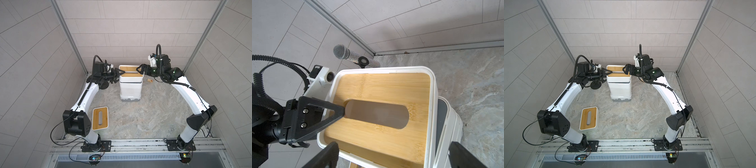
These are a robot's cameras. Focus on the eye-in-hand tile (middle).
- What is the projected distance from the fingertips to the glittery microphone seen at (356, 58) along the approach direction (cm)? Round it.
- Close to 39 cm.
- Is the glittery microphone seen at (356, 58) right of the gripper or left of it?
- The answer is left.
